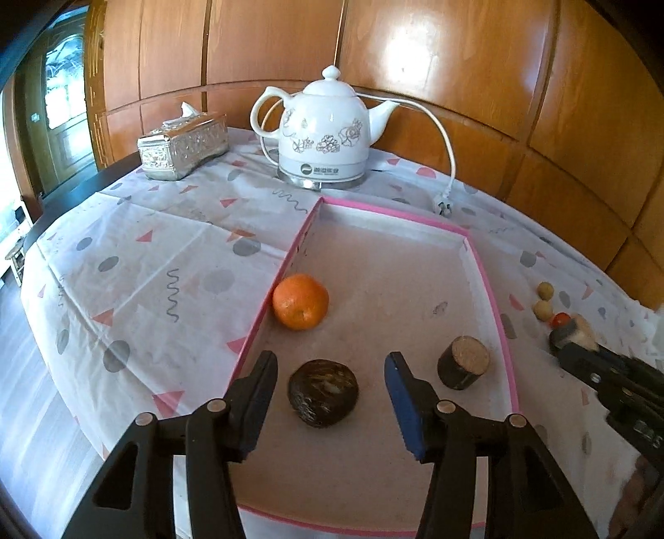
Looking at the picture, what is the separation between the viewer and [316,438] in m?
0.137

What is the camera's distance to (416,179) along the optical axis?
42.3cm

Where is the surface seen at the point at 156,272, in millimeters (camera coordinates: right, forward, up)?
(-181, 221, 16)

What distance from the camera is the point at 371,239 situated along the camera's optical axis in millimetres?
283

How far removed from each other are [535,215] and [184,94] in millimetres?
952

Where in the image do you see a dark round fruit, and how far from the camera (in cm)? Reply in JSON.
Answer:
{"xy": [323, 392], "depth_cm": 13.7}

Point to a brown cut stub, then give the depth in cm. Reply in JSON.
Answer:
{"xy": [462, 362], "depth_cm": 15.4}

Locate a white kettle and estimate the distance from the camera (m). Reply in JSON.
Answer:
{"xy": [323, 137], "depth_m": 0.311}

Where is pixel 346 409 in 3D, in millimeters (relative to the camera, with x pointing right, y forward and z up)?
(10, 139, -72)

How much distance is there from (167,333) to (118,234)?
0.706ft

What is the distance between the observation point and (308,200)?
326 millimetres

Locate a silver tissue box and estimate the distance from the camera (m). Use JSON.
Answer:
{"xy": [182, 144], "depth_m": 0.348}

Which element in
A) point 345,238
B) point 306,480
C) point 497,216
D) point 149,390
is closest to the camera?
point 306,480

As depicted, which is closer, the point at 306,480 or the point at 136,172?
the point at 306,480

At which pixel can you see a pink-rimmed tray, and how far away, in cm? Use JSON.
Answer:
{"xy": [415, 283], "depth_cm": 24.2}

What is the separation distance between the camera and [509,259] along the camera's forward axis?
0.977 feet

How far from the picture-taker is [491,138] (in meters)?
0.345

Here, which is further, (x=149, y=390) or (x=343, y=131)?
(x=343, y=131)

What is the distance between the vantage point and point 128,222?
0.281m

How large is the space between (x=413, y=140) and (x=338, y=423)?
48.6cm

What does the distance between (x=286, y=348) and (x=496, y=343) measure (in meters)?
0.170

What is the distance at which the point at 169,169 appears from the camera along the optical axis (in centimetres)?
36.2
